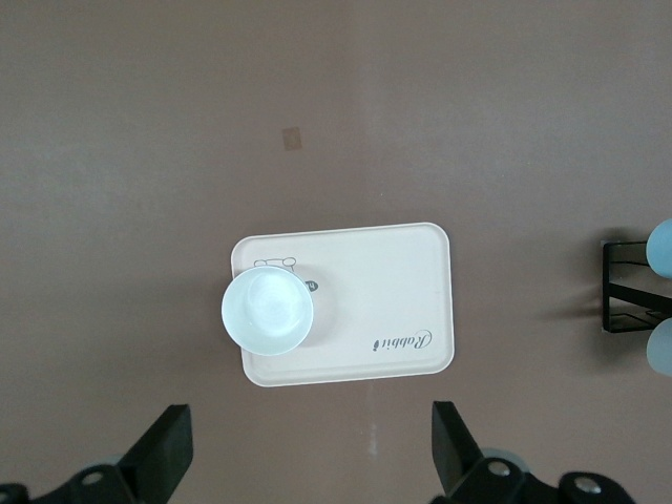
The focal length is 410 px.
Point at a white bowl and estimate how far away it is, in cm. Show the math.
Location: (267, 303)
Edge pixels: (222, 310), (313, 310)
Size in pixels = 313 − 222 = 91 px
Actual size ≈ 11.8 cm
Distance = focal length × actual size ÷ size in pixels = 410 × 11.8 ÷ 91 = 53.2 cm
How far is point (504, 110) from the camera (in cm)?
55.4
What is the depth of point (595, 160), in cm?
56.3
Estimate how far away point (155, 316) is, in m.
0.58
